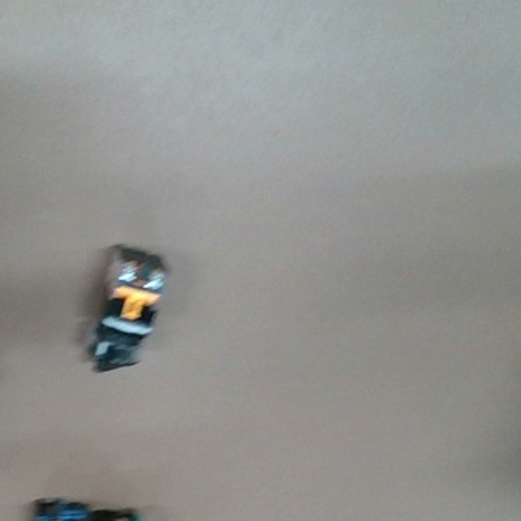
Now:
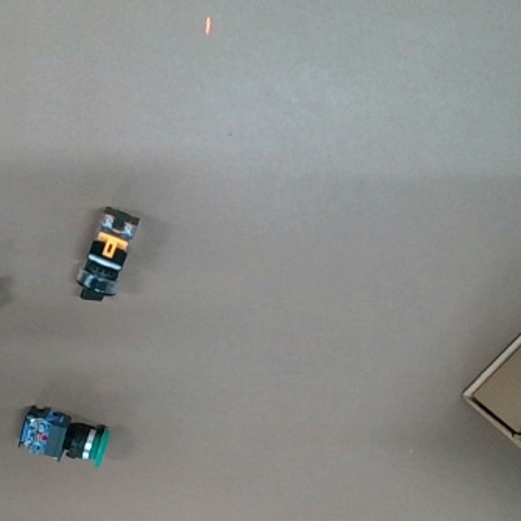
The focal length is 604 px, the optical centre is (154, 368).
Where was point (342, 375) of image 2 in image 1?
[416, 410]
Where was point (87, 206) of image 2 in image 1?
[90, 244]
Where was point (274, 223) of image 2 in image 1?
[335, 241]
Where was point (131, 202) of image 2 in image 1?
[150, 234]
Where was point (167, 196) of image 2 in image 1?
[196, 221]
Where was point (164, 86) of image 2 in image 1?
[184, 71]
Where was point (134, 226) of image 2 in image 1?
[162, 273]
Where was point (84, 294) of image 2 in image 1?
[99, 365]
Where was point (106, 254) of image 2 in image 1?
[127, 314]
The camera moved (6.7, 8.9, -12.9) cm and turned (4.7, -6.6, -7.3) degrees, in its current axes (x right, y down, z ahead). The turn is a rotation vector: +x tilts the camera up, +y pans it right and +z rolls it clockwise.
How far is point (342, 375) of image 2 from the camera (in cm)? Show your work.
In image 1: (416, 410)
Lens distortion: small
Corrected for the turn = (416, 410) rotated by (-4.7, 6.6, 7.3) degrees = (496, 504)
Shift in x = 496 - 342 = 154 px
Pixels from centre = 496 - 154 = 342 px
Depth = (focal length · move right - pixels from centre · move ahead) / shift = (604 · 6.7 - 342 · (-12.9)) / 154 = (4046.8 - (-4411.8)) / 154 = 8458.6 / 154 = 54.9 cm
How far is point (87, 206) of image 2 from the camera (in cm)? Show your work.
In image 1: (90, 244)
Lens distortion: small
Corrected for the turn = (90, 244) rotated by (-4.7, 6.6, 7.3) degrees = (173, 293)
Shift in y = 293 - 206 = 87 px
Pixels from centre = 293 - 368 = -75 px
Depth = (focal length · move down - pixels from centre · move ahead) / shift = (604 · 8.9 - (-75) · (-12.9)) / 87 = (5375.6 - 967.5) / 87 = 4408.1 / 87 = 50.7 cm
